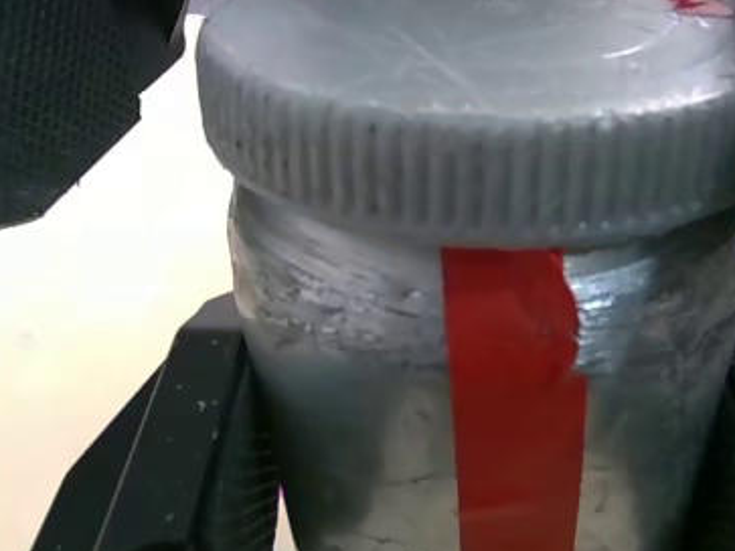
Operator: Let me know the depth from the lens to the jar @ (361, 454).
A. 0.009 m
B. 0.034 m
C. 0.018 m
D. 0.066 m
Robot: D.
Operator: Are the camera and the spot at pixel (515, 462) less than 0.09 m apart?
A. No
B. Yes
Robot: B.
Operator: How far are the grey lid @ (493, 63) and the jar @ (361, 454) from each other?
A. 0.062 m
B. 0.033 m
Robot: B.
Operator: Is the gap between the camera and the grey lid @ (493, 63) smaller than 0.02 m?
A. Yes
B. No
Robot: B.
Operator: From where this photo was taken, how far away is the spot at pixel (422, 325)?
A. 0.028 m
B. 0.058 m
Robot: B.
